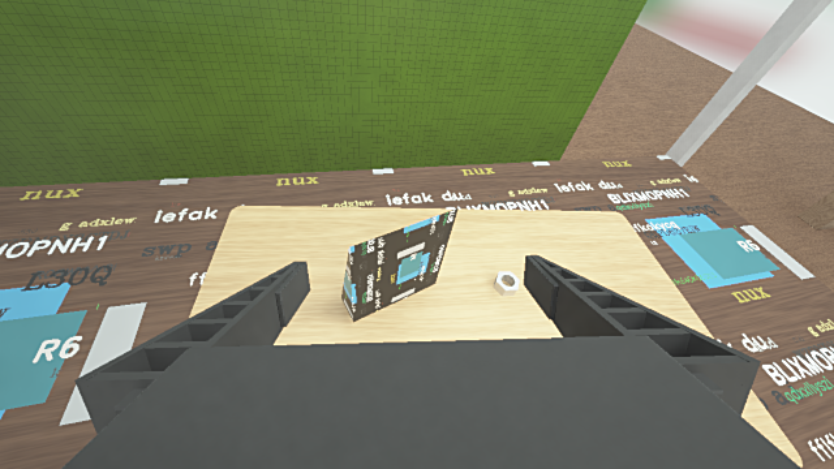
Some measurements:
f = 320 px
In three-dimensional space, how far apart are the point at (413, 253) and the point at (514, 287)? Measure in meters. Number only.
0.144
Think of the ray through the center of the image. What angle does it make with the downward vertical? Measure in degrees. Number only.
42
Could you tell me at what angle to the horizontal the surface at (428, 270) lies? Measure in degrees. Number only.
90
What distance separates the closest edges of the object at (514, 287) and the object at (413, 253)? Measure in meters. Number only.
0.070
